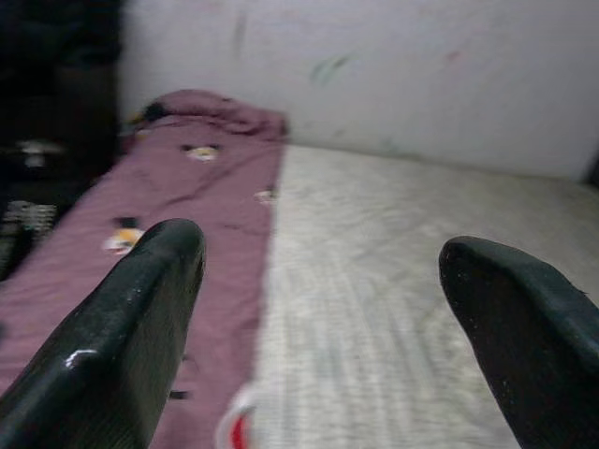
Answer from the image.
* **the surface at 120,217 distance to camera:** 795mm.
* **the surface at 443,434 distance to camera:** 496mm.
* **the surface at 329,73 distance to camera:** 1314mm.
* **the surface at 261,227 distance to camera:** 836mm.
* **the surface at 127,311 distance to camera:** 61mm.
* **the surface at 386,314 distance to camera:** 680mm.
